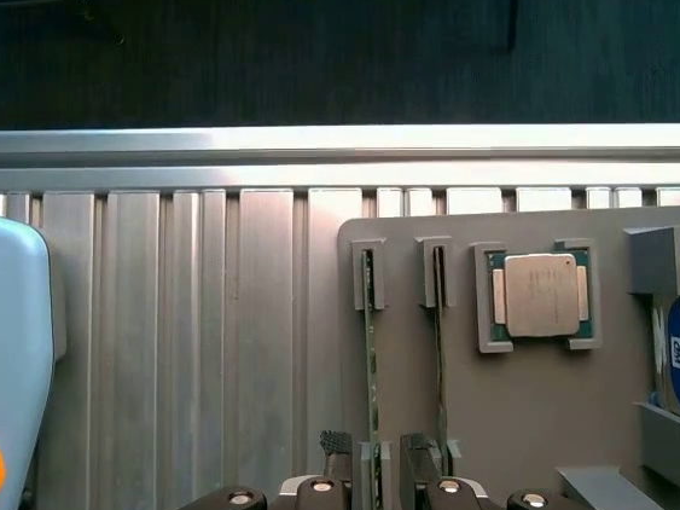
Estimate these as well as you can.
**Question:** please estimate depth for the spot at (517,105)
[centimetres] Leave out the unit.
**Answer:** 114.0

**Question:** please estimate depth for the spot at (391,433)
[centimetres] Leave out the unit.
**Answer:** 25.8

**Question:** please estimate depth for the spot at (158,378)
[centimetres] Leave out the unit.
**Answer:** 27.8

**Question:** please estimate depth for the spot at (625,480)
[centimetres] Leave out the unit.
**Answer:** 24.1

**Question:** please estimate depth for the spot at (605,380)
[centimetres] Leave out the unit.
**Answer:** 25.4

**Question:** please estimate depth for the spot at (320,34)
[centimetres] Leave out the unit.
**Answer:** 117.4

